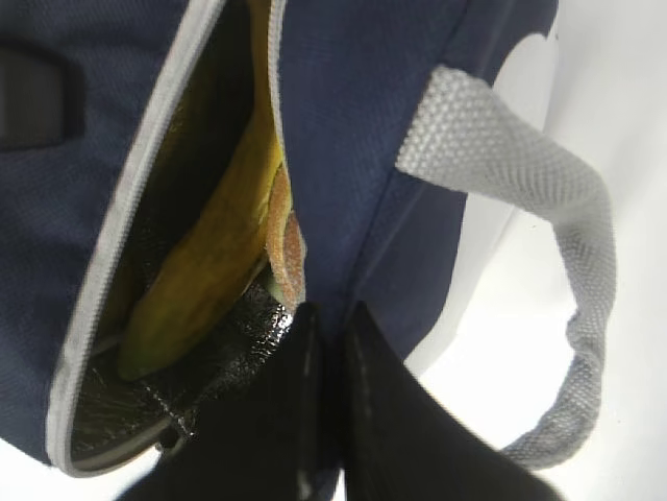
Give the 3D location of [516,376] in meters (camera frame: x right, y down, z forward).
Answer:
(0.104, 0.083, 0.296)

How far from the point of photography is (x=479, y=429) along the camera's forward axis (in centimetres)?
30.0

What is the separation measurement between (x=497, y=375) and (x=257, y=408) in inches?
9.92

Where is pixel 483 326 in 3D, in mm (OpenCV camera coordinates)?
(86, 56, 302)

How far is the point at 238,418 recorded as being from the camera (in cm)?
7.4

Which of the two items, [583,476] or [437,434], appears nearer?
[437,434]

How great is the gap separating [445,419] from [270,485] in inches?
1.12

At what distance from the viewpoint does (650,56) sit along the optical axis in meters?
0.283

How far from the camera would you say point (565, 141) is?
294 mm

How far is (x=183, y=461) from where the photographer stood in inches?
2.49

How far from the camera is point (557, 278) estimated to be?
0.292 m

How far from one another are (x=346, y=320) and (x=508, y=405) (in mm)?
228

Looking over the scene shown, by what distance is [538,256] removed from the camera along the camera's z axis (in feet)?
0.969

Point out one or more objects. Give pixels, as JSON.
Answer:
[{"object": "banana", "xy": [214, 262]}, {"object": "grey strap", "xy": [542, 209]}]

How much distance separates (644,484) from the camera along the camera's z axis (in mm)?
276

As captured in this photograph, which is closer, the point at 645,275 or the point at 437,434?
the point at 437,434

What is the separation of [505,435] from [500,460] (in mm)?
261
